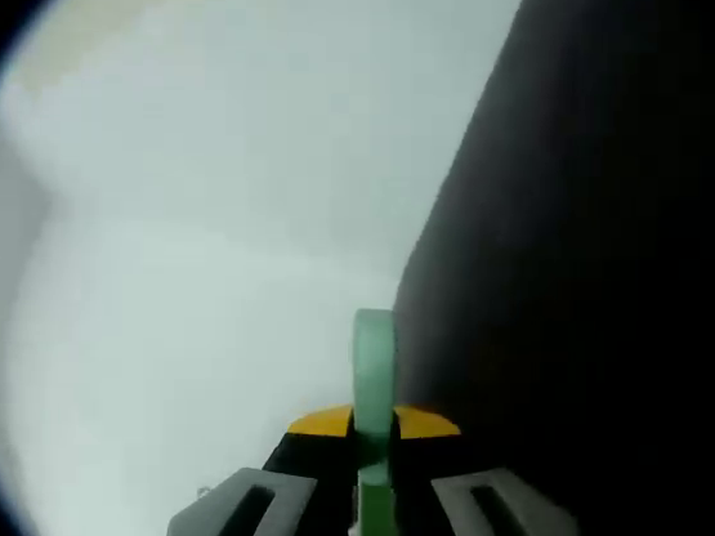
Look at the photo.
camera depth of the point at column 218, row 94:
229 mm
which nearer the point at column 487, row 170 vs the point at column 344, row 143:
The point at column 487, row 170
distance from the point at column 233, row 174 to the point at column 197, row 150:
71 mm
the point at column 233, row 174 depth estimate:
364 mm
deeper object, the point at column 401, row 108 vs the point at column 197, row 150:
The point at column 197, row 150
